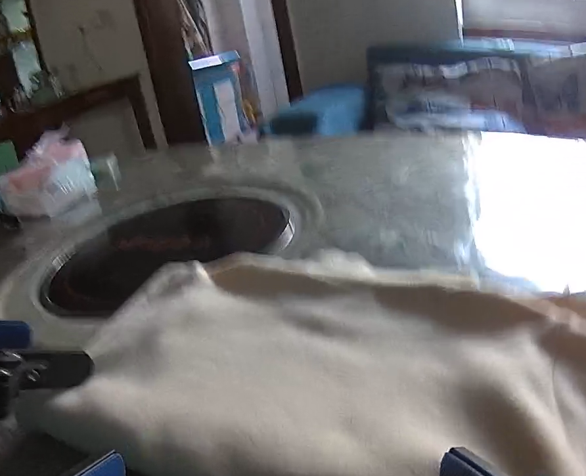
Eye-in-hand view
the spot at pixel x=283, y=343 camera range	231 millimeters
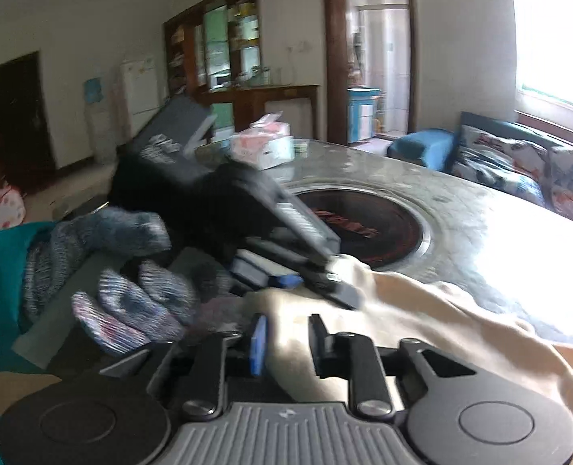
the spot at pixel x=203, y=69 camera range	3926 millimeters
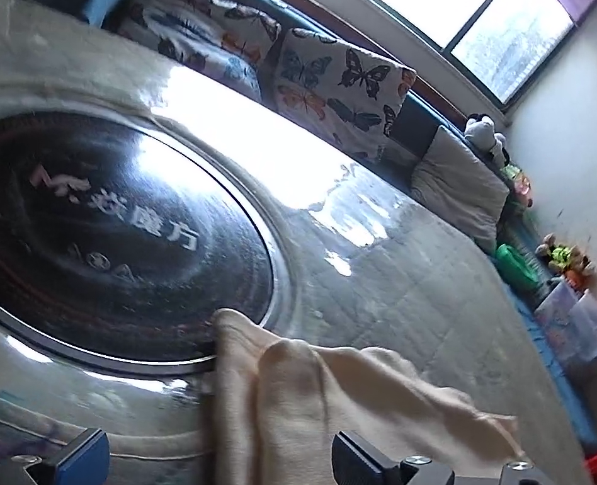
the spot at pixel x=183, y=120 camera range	425 millimeters
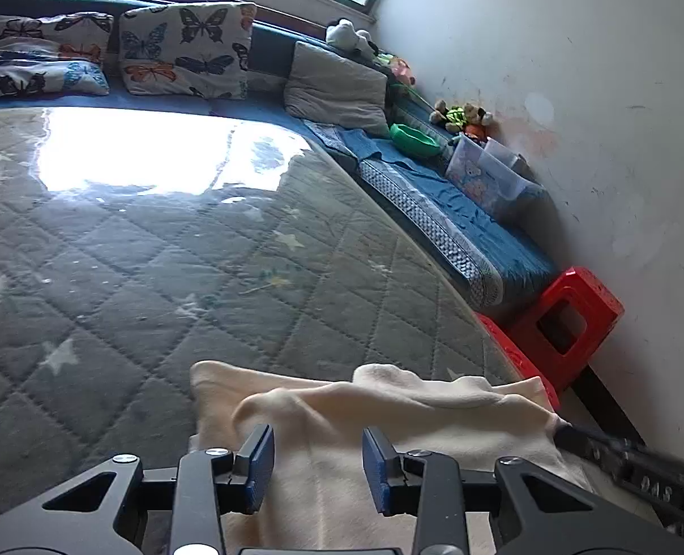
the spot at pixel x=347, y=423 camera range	178 millimeters
